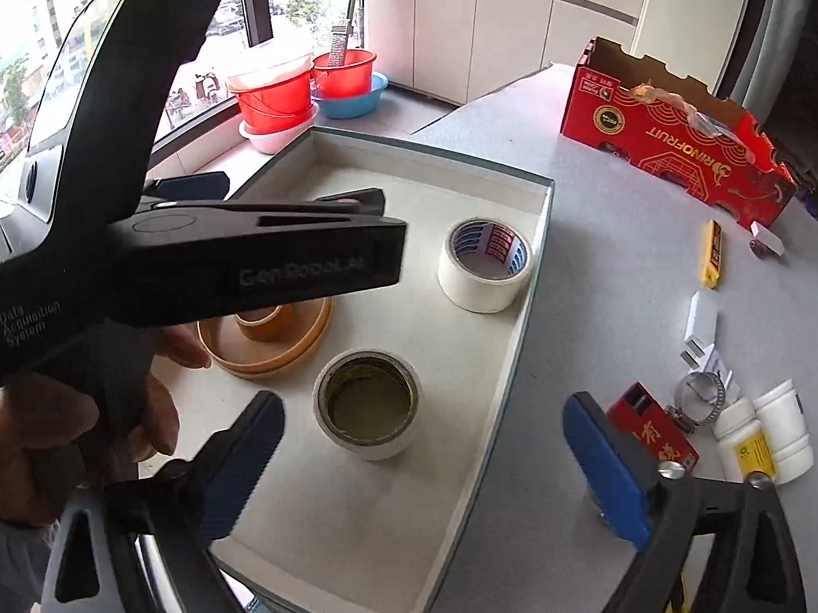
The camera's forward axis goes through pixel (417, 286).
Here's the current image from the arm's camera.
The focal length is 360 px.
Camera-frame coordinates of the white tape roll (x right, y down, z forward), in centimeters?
(4.0, -2.1, 23.2)
